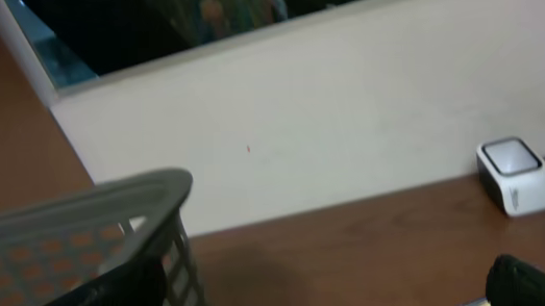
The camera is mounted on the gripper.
<question>Tell the distance of the fingers tips to the basket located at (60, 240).
[a] 7.4 cm
[b] 36.9 cm
[c] 21.6 cm
[d] 12.7 cm</question>
<answer>[b] 36.9 cm</answer>
